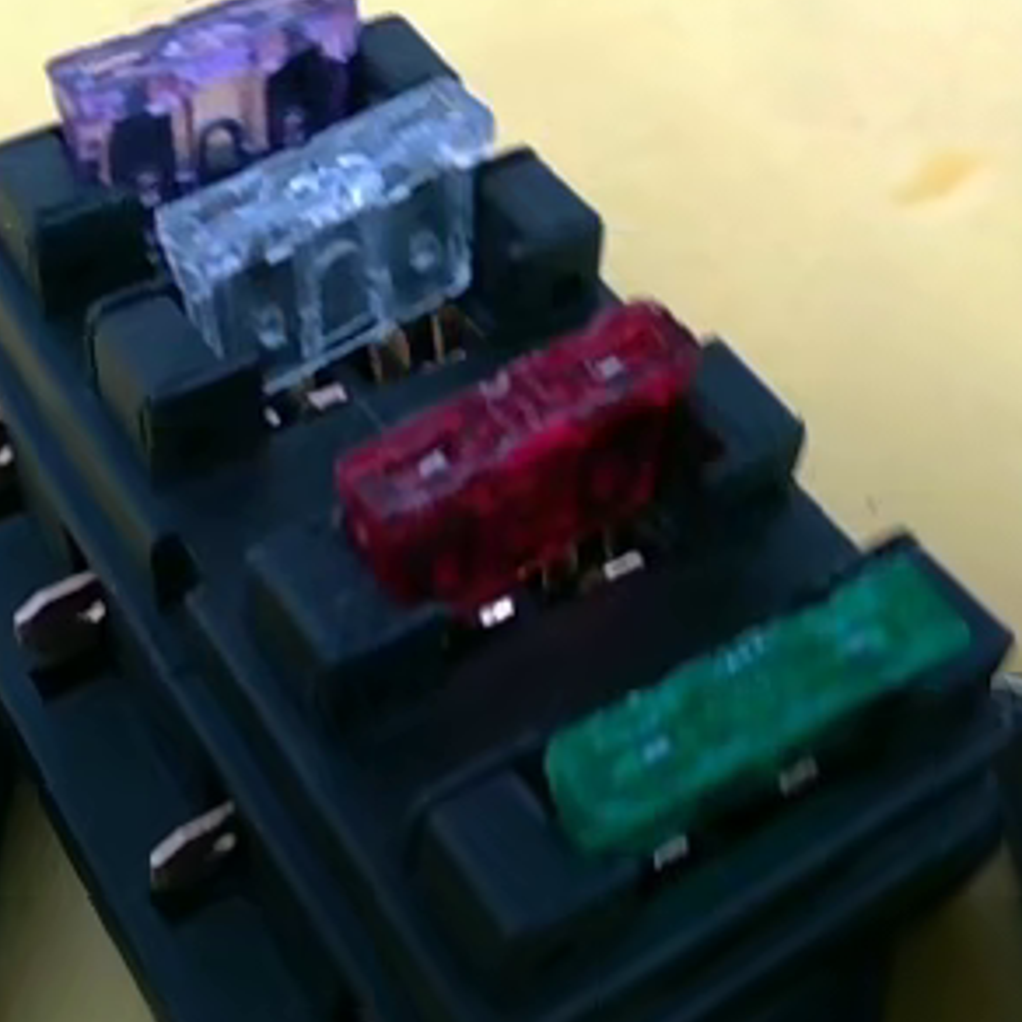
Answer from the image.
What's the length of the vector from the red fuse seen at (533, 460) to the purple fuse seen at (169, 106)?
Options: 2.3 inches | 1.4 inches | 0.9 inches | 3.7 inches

1.4 inches

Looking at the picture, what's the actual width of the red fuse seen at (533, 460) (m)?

0.011 meters

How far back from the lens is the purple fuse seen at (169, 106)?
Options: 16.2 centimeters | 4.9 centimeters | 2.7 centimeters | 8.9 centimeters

8.9 centimeters

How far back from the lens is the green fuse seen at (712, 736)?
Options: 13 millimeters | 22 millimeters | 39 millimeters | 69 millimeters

69 millimeters

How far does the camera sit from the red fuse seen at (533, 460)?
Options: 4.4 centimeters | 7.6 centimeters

7.6 centimeters

